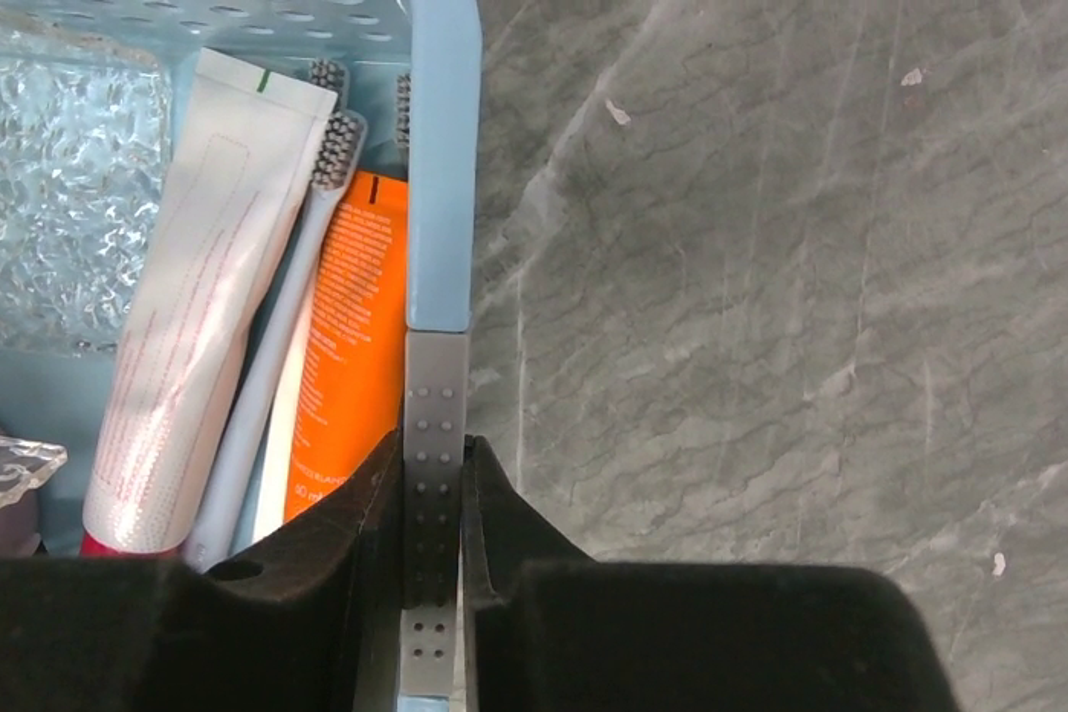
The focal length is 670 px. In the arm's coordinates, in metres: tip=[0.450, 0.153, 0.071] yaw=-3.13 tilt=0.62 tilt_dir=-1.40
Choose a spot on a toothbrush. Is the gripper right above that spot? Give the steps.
Toothbrush: pixel (208, 543)
Where the gripper would land: (465, 375)
Error right in the picture ≈ -0.079 m
Error up in the picture ≈ -0.051 m
Picture right, in the arm's axes = (cos(yaw), sin(yaw)) = (cos(-3.13), sin(-3.13)) = (-1.000, -0.012)
Picture up, in the arm's axes = (-sin(yaw), cos(yaw)) = (0.012, -1.000)
Move = error right × picture right + error up × picture up = -0.079 × (-1.000, -0.012) + (-0.051) × (0.012, -1.000) = (0.078, 0.052) m
Goal = tip + move = (0.450, 0.153) + (0.078, 0.052) = (0.528, 0.205) m
Length of the move = √(0.078² + 0.052²) = 0.094 m
Lined up (within 0.02 m)? 0.094 ≥ 0.02, so no
